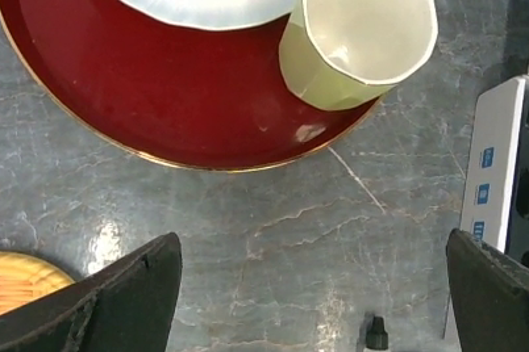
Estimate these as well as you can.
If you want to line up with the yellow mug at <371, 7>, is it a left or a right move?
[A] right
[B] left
A
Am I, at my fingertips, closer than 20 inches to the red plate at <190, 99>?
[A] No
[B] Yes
B
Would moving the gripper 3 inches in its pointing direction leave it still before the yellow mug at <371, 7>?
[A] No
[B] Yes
B
